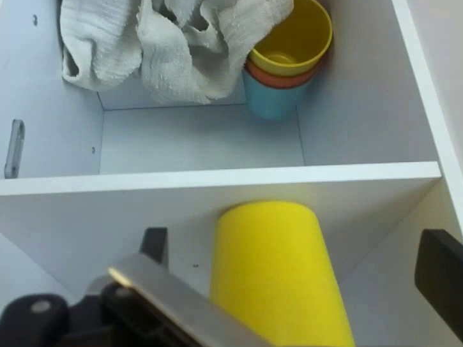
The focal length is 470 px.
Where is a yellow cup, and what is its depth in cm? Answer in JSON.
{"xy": [290, 50], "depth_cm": 44.4}
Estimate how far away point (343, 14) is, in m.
0.376
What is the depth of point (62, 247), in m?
0.305
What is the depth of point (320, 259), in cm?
23.9
